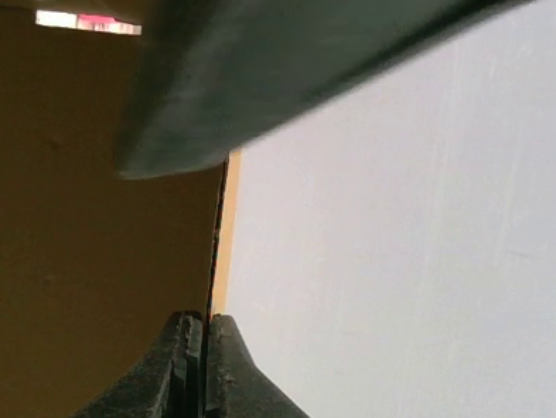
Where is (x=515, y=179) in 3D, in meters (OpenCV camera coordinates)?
(0.227, -0.028, 0.611)

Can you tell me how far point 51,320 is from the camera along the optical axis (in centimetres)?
18.2

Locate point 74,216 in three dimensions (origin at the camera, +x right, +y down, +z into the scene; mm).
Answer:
(-61, 2, 178)

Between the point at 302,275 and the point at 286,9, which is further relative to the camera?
the point at 302,275

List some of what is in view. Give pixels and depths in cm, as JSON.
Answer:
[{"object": "box wall", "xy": [48, 214], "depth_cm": 17.8}]

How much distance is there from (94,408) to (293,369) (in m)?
0.598

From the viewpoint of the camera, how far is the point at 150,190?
0.176 meters

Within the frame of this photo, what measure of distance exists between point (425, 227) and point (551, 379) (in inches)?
7.80

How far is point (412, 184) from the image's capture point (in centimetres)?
62.4

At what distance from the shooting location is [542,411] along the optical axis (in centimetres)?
63.3

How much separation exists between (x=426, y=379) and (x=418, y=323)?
6.1cm

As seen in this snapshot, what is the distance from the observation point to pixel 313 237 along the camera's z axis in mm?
642

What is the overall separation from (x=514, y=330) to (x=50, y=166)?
22.04 inches

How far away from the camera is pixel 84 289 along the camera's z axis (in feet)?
0.592

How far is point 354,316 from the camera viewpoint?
0.647 metres

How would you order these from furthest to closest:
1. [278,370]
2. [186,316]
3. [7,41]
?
[278,370], [7,41], [186,316]

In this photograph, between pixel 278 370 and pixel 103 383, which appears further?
pixel 278 370

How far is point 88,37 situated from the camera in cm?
16.9
